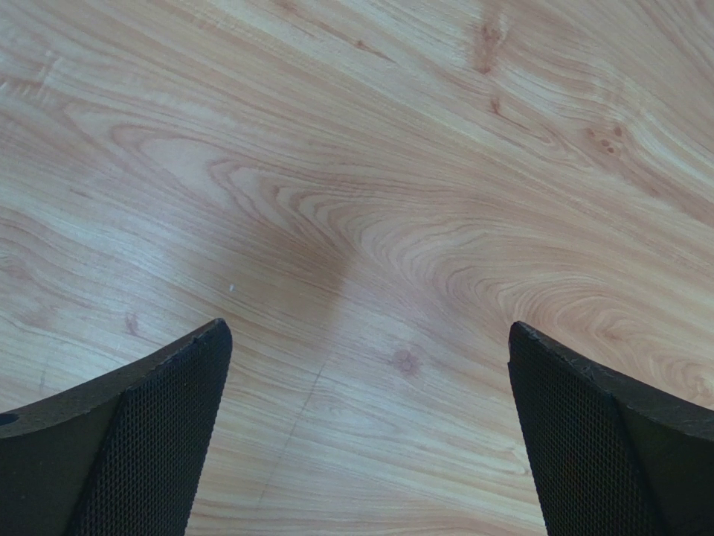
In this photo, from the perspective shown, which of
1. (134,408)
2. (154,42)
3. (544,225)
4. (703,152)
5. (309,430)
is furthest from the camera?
(703,152)

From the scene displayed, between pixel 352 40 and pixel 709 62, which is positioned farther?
pixel 709 62

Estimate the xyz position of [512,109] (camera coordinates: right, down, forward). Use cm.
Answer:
(8.3, -8.4, 25.4)

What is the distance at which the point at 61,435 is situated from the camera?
2.74 inches

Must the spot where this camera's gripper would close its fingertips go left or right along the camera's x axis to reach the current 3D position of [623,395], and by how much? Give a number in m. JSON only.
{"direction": "right", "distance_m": 0.046}

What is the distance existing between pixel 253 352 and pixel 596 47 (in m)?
0.247

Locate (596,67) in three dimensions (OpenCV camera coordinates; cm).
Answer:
(13.4, -11.2, 26.4)

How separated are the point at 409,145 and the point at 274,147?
0.220ft

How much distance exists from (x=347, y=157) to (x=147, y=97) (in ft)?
0.303

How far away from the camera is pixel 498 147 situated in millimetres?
253

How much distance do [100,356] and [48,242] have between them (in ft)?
0.178

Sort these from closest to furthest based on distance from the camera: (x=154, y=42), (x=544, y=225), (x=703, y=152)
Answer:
1. (x=154, y=42)
2. (x=544, y=225)
3. (x=703, y=152)

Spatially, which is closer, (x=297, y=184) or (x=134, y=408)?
(x=134, y=408)

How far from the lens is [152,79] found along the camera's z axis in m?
0.214

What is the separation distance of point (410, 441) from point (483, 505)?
60 mm

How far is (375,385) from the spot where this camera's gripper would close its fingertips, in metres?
0.105

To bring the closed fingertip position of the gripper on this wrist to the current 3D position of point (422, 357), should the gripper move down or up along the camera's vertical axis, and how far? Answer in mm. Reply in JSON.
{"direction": "down", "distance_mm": 26}

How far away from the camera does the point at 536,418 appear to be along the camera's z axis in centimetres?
12.2

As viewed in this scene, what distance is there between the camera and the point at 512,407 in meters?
0.265

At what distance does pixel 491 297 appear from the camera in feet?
0.847

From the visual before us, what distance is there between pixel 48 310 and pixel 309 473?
14.2 cm

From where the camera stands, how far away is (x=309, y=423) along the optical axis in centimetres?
24.0

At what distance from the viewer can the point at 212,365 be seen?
133mm

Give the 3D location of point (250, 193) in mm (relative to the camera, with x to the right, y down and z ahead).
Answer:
(-49, -34, 227)

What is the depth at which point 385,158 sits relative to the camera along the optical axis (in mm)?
240

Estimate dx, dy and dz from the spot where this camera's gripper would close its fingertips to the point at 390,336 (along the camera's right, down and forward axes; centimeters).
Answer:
(1.3, 1.4, 9.7)

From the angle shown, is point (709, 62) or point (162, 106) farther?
point (709, 62)
